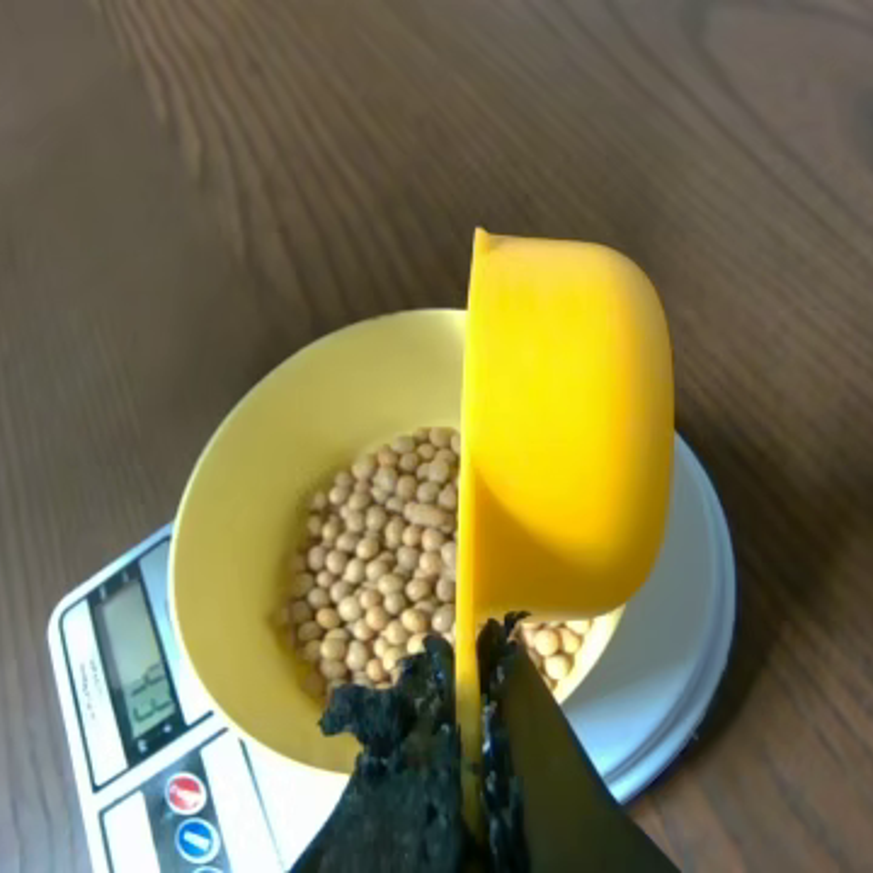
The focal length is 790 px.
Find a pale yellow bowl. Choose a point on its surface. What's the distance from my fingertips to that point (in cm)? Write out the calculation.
Where the fingertips would meet: at (441, 721), depth ≈ 9.5 cm
Pale yellow bowl: at (238, 520), depth ≈ 22.0 cm
Forward = object depth − fingertip depth = 22.0 − 9.5 = 12.5 cm
Right of the fingertips ≈ -5.7 cm
Down from the fingertips ≈ -1.0 cm
Total distance = √(forward² + right² + down²) = √(12.5² + (-5.7)² + (-1.0)²) = 13.8 cm
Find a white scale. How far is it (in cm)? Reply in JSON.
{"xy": [699, 609], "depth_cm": 20.4}
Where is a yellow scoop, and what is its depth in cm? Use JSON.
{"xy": [571, 413], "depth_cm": 10.1}
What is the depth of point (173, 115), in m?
0.447
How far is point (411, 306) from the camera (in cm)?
32.9
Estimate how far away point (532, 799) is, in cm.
6.3
